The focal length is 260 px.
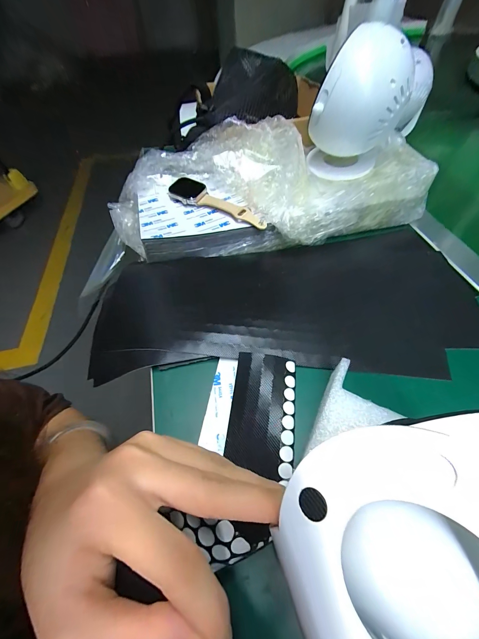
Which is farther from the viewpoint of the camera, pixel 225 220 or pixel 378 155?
pixel 378 155

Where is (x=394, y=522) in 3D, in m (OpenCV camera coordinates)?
(0.054, 0.071, 0.089)

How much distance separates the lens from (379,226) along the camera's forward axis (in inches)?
12.87

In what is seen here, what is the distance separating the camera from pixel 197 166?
0.328m

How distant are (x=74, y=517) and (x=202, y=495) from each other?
0.046 metres

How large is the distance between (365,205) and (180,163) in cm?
23.2

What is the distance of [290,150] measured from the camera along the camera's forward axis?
0.300m

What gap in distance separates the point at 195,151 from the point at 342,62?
6.77 inches

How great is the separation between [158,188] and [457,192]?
0.793m

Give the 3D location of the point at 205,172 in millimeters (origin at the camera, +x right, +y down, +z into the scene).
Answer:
(-45, -191, 333)

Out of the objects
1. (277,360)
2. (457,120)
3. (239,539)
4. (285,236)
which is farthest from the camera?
(457,120)

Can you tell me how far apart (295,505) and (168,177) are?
1.182ft

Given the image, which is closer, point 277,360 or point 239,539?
point 239,539

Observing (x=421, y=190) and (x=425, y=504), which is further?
(x=421, y=190)

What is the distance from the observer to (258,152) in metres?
0.307

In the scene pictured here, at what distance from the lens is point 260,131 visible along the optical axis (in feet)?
1.030

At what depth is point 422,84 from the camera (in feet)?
1.424

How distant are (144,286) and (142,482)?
10.19 inches

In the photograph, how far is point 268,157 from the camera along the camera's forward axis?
1.009 feet

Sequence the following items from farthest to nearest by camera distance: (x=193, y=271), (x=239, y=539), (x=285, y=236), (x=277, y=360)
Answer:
(x=193, y=271)
(x=285, y=236)
(x=277, y=360)
(x=239, y=539)

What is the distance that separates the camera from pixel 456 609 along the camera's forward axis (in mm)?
77

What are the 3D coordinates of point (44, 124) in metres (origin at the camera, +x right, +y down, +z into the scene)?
(-0.209, -0.210, 0.276)

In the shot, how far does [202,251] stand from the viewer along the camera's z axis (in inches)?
11.96
